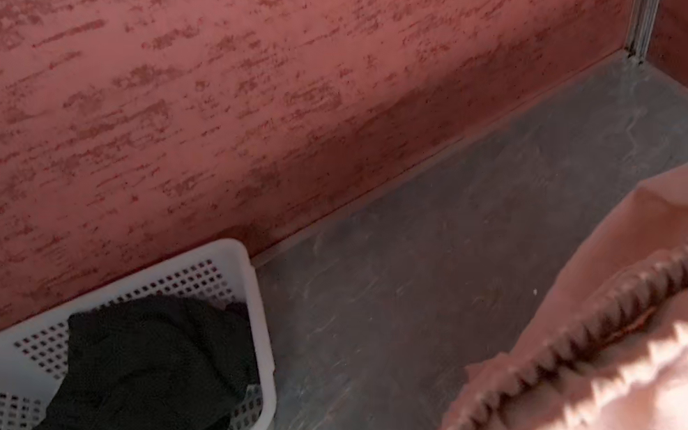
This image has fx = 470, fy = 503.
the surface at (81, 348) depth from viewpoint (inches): 26.7
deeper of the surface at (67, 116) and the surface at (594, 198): surface at (594, 198)
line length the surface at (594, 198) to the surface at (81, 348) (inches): 28.6
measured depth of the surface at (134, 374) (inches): 24.9
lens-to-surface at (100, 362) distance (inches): 25.8
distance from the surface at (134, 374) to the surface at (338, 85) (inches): 16.4
